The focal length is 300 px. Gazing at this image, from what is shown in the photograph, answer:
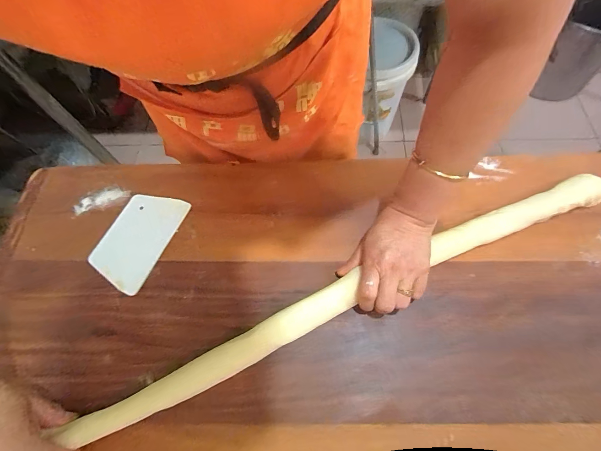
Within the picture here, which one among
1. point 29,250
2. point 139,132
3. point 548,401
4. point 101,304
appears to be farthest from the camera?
point 139,132

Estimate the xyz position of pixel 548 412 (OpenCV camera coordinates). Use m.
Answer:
(0.276, 0.208, 0.327)

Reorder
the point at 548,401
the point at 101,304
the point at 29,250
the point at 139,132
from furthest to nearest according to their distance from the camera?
the point at 139,132
the point at 29,250
the point at 101,304
the point at 548,401

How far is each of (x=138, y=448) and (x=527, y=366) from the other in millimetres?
456

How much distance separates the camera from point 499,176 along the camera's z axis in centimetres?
45.4

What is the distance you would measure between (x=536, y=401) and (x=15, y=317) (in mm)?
661

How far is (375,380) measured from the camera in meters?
0.350

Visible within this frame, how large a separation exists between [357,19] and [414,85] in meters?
1.208

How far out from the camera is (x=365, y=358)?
0.361 m

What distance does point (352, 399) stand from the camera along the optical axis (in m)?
0.344

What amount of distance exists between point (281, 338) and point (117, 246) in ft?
0.937

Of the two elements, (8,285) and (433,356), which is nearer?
(433,356)

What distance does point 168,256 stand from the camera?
434mm

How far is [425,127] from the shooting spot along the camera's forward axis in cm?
31.1

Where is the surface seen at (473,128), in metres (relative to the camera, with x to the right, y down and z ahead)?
(0.154, -0.086, 0.262)

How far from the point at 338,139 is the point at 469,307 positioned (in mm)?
327

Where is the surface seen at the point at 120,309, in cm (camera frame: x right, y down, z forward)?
(-24.3, 11.3, 40.3)

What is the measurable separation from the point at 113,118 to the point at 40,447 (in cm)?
137.4

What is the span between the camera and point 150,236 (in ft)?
1.475

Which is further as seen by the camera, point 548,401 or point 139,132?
point 139,132

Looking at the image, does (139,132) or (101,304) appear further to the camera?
(139,132)

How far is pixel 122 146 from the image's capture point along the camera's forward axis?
52.29 inches

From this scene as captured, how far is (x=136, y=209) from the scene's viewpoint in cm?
46.8
